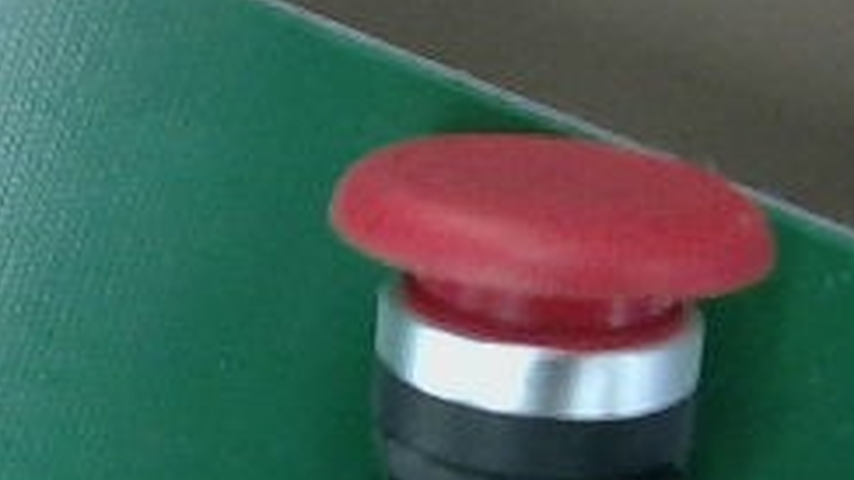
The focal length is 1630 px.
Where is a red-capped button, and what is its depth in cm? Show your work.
Position in the image: (523, 240)
Endpoints: (335, 217), (770, 263)
Span in pixels = √((770 − 335)² + (263 − 217)²) = 437 px
Physical span ≈ 4.2 cm
Depth = focal length × physical span / span in pixels = 1630 × 4.2 / 437 = 15.7 cm
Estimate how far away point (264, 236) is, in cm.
16.9
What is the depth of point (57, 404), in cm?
17.2
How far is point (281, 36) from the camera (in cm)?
16.6
